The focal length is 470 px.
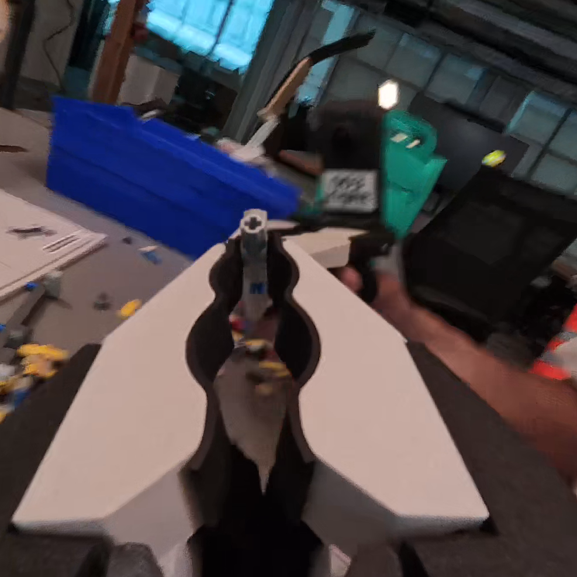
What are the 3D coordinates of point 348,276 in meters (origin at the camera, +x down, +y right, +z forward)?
(-0.007, 0.037, 0.298)

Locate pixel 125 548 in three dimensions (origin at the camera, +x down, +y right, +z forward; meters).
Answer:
(0.033, -0.021, 0.058)

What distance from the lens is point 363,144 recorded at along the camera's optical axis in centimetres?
33.2

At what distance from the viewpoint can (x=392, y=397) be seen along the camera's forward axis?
84mm

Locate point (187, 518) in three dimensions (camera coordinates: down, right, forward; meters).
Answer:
(0.034, -0.015, 0.068)

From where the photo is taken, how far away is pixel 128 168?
0.516 meters

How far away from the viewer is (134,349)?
93 millimetres

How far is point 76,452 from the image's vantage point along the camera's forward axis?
2.79 inches

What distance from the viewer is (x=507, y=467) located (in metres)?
0.073

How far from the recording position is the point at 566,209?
4.059 feet

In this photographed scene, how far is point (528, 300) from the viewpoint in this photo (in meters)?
4.507

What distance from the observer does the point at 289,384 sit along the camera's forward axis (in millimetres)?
391
